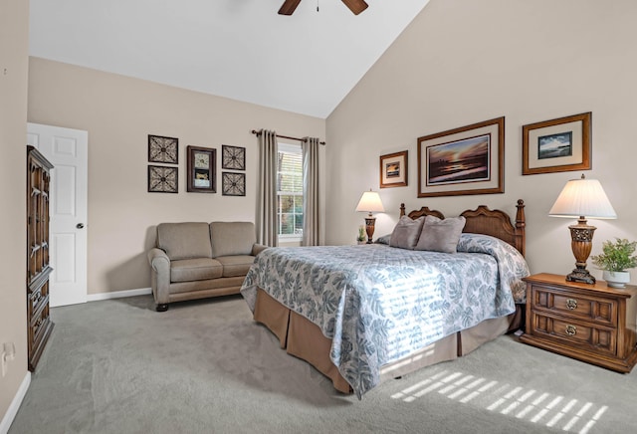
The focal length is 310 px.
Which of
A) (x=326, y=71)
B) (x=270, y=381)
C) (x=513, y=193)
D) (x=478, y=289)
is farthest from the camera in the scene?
(x=326, y=71)

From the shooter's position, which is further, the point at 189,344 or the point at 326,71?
the point at 326,71

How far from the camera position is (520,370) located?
2.18 meters

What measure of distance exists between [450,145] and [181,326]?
356 centimetres

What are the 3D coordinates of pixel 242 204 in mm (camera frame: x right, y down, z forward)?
(-1210, -198, 4941)

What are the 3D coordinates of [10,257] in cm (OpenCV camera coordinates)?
(-169, 22, 171)

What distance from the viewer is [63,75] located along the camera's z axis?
3736 millimetres

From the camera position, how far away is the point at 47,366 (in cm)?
221

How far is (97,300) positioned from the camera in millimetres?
3891

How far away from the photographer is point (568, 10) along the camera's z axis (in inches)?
110

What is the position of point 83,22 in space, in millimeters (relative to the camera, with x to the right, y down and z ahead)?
(-2554, -2111, 3375)

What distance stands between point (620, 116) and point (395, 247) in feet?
7.18

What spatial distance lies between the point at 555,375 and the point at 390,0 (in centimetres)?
423

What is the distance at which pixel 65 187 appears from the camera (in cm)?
365

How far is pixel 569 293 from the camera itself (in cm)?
241

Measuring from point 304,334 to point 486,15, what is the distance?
3.80m

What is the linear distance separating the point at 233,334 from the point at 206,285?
1140 millimetres

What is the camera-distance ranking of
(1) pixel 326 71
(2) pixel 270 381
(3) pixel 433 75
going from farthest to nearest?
(1) pixel 326 71 > (3) pixel 433 75 > (2) pixel 270 381

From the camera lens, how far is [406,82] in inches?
169

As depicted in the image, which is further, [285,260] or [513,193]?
[513,193]

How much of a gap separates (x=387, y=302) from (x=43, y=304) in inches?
114

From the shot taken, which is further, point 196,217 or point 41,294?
point 196,217

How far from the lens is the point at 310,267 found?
230 centimetres
